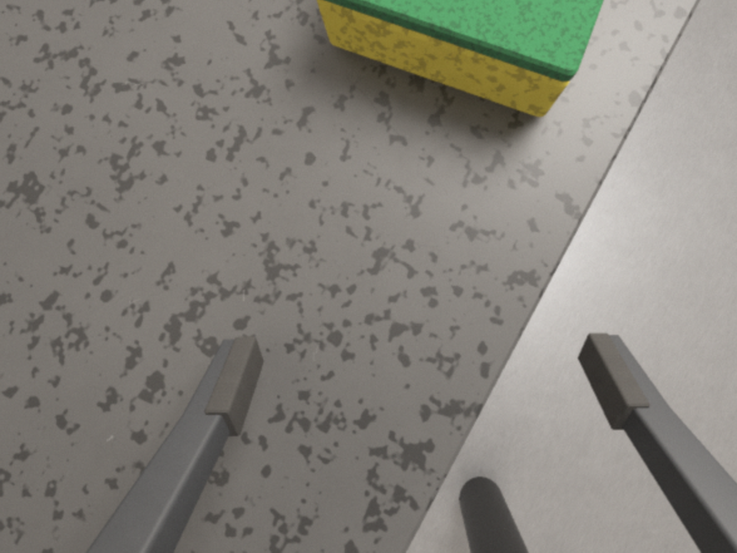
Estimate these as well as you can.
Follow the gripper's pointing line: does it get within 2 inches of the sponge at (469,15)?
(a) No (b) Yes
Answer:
a
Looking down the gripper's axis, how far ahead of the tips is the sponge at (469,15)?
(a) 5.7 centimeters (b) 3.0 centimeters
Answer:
a
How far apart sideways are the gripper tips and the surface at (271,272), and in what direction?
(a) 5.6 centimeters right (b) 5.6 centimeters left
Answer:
b
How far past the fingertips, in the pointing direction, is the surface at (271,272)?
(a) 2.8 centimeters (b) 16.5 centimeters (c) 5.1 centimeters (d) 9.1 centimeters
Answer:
a
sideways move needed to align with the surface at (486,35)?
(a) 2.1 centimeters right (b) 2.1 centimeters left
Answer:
a
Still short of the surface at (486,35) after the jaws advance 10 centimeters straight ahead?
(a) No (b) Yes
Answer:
a
